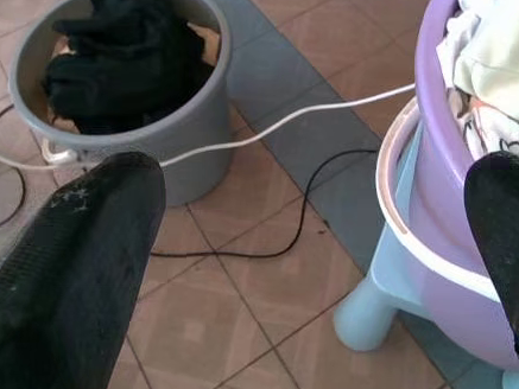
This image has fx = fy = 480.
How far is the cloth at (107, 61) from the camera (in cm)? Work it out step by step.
True span ~ 20.9 cm
Opposite edges: (49, 101), (176, 15)
Apparent span = sqrt((176 - 49)**2 + (101 - 15)**2) = 153 px
Depth = focal length * true span / apparent span = 480 * 20.9 / 153 = 65.6 cm
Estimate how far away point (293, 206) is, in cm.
90.7
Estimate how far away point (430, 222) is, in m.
0.312
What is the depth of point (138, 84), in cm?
64.5
